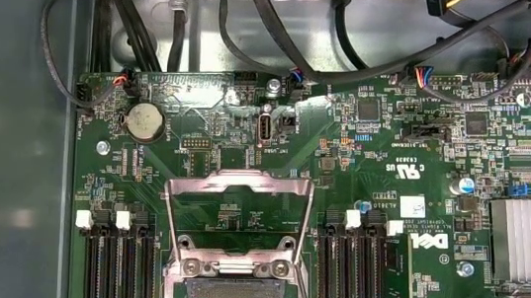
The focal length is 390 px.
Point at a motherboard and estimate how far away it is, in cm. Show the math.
Position in the image: (389, 189)
Opposite edges: (72, 233), (524, 249)
Size in pixels = sqrt((524 - 72)^2 + (249 - 233)^2) = 452 px
Physical size ≈ 23.3 cm
Depth = focal length * physical size / size in pixels = 390 * 23.3 / 452 = 20.1 cm
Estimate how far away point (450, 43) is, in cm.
20.0
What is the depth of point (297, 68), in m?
0.198
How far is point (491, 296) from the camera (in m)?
0.203
